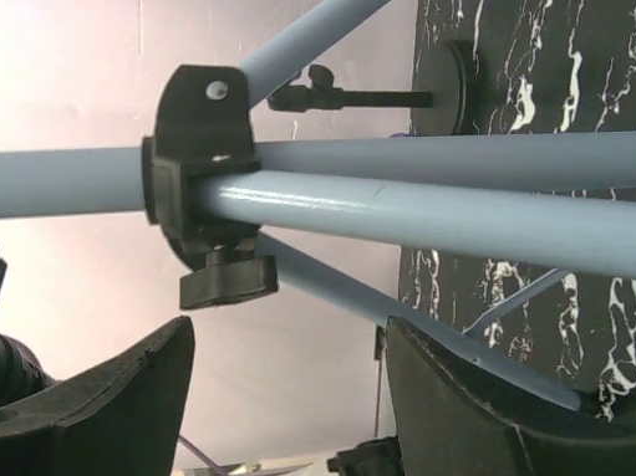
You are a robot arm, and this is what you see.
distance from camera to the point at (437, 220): 4.5 in
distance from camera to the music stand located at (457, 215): 4.4 in
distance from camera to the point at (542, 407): 3.2 in
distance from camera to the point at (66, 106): 23.3 in
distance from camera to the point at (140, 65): 23.5 in
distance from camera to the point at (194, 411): 30.2 in
